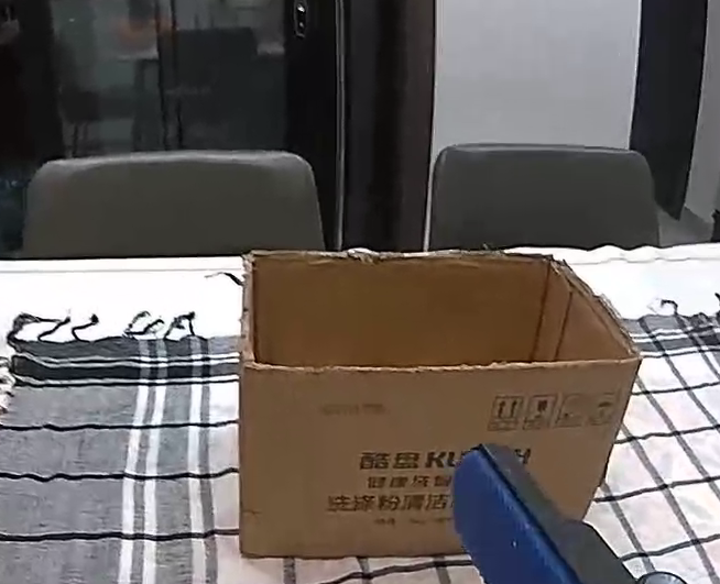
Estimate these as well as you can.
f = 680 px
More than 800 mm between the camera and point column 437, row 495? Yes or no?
no

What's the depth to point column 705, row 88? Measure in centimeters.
285.2 cm

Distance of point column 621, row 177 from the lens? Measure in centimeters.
96.4 cm

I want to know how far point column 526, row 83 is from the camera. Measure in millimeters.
1645 mm

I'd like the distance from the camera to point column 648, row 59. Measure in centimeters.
287.6 cm

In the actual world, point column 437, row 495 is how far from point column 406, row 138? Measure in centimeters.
135.8 cm

